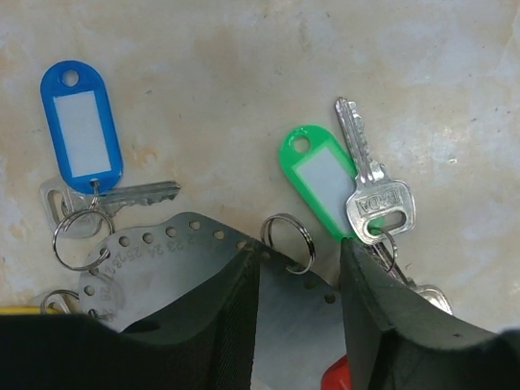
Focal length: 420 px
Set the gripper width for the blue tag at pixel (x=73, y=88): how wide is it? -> 0.9 in
